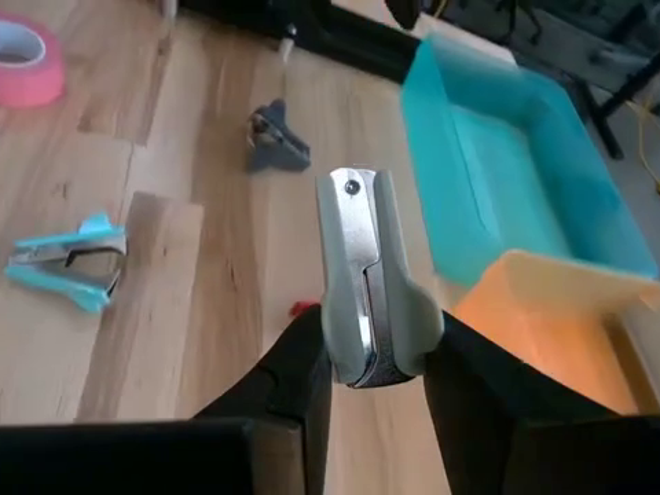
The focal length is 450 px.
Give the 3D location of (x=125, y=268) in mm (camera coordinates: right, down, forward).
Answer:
(-115, 12, 253)

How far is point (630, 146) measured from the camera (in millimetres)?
3145

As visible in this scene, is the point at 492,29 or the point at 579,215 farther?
the point at 492,29

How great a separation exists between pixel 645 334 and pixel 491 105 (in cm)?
28.9

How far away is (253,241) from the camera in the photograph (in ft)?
0.98

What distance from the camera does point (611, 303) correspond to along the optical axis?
36.7 cm

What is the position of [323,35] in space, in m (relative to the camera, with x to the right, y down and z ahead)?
(-0.006, -0.212, 0.445)

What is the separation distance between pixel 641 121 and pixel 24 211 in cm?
425.3

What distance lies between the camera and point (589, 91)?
323.2cm

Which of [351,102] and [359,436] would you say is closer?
[359,436]

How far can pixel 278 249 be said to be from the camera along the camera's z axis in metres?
0.30

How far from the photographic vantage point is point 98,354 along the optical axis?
22.4 centimetres

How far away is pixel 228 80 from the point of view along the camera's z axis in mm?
372

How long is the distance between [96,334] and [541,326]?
12.73 inches

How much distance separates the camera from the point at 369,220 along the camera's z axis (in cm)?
10.3

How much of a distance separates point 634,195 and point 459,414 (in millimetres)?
3338

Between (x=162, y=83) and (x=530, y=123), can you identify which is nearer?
(x=162, y=83)

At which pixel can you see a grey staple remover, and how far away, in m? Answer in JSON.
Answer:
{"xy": [362, 282], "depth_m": 0.095}
